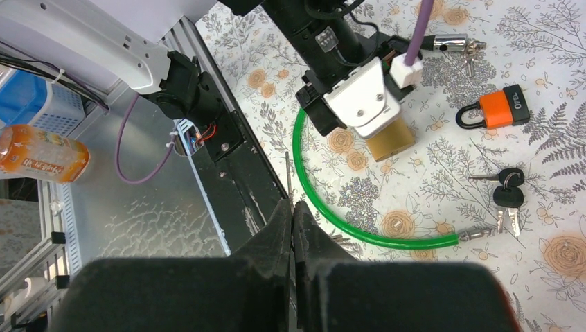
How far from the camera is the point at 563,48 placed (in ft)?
1.163

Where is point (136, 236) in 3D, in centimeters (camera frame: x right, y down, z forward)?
(-30.2, 13.7, 57.7)

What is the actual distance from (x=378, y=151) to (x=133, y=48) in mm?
349

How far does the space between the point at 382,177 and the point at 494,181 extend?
13.0 centimetres

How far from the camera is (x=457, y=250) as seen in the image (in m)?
0.345

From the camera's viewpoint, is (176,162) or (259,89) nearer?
(259,89)

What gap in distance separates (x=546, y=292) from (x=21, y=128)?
0.899 meters

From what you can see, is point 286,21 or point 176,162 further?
point 176,162

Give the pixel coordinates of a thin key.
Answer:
(288, 173)

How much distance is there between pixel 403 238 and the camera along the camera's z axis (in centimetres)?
37.4

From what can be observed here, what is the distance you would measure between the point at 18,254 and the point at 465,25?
2366mm

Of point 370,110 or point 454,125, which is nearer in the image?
point 370,110

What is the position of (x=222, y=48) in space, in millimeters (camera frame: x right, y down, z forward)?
(-147, -244, 623)

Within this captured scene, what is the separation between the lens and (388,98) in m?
0.242

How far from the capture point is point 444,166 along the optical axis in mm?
376

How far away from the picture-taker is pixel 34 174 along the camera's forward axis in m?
0.641

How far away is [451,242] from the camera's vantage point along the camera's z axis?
0.342 meters

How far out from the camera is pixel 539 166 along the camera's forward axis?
33.2 centimetres

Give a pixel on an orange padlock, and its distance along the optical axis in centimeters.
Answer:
[501,106], 34.7 centimeters
